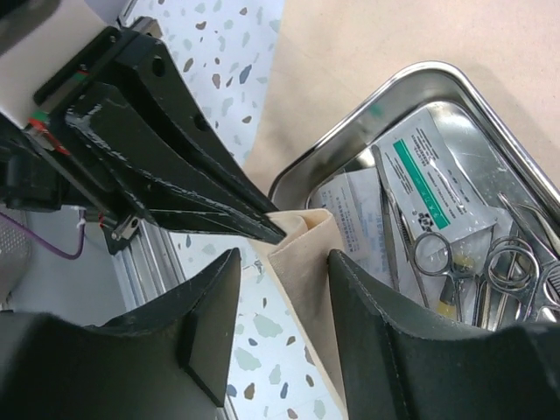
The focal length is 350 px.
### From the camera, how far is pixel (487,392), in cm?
3.8

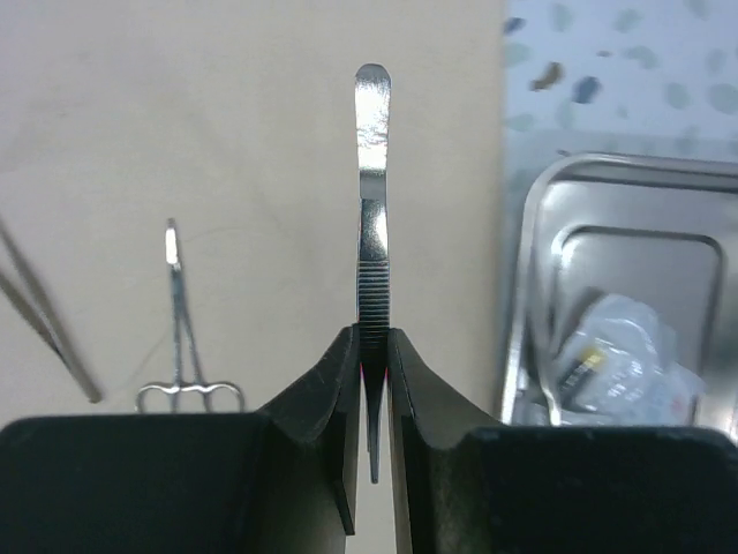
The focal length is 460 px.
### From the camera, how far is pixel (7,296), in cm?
26.7

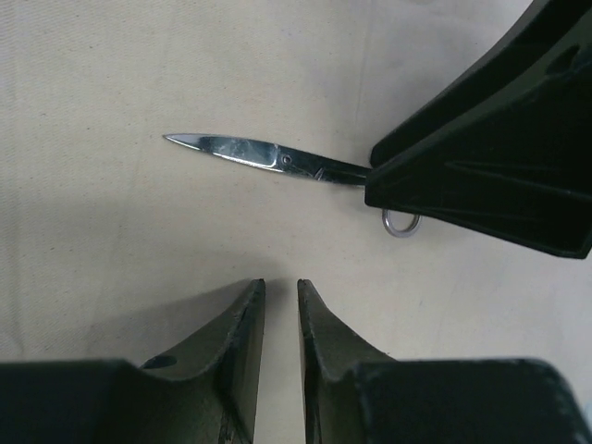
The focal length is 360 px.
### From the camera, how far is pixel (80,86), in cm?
11.4

